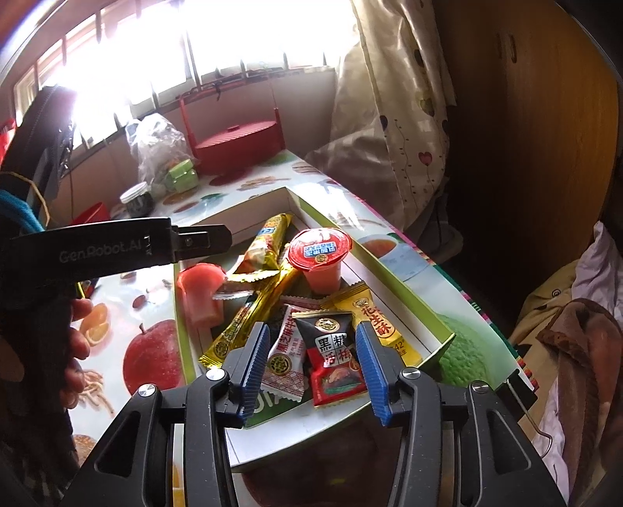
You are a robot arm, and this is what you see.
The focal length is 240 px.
* **estimated depth of the surface at column 218, row 149 (meters):** 0.45
* **estimated depth of the surface at column 482, row 199 (meters):** 0.67
* **estimated depth of the surface at column 135, row 311 (meters):** 0.21
* **estimated depth of the surface at column 403, row 162 (meters):** 0.56
* **estimated depth of the surface at column 148, row 179 (meters):** 0.44
